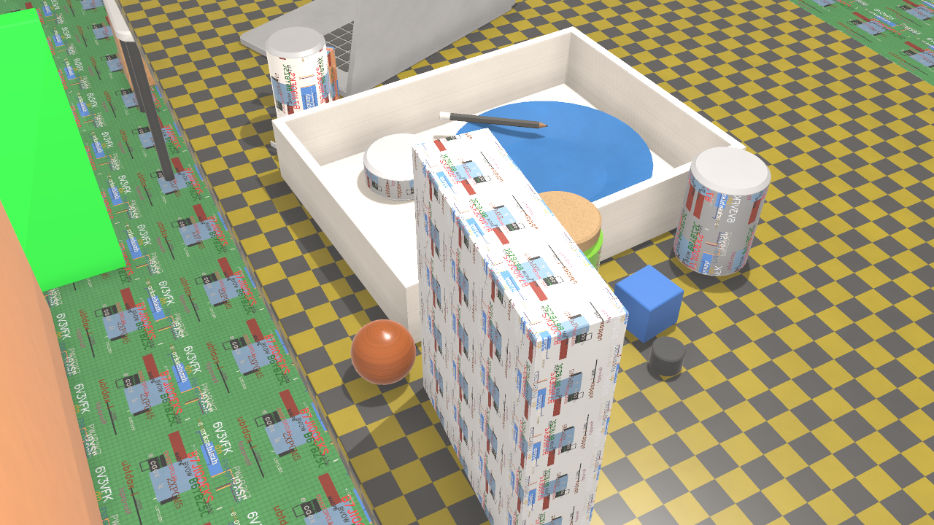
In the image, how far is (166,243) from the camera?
90.54 inches

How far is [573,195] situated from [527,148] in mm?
273

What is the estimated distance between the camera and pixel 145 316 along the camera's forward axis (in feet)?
6.919

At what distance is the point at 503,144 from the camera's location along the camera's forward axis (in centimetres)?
103.6

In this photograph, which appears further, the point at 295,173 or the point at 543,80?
the point at 543,80

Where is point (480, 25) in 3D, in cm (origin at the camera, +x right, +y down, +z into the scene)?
(1.9, -33.4, 125.3)

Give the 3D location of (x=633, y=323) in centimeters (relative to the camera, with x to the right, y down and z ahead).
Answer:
(15.3, 5.6, 81.8)

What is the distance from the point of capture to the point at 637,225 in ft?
2.948

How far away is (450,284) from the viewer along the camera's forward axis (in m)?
0.607

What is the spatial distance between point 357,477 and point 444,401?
0.303 ft

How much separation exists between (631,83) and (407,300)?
0.425 meters

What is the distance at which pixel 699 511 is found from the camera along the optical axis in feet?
2.269

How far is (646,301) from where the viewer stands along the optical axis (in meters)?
0.798

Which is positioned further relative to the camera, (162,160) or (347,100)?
(162,160)

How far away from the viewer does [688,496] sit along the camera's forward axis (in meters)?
0.701

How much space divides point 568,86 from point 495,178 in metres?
0.596

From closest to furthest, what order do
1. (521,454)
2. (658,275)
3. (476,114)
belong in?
1. (521,454)
2. (658,275)
3. (476,114)

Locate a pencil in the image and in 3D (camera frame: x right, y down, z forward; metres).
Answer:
[491, 120], at (0.028, -0.165, 1.032)
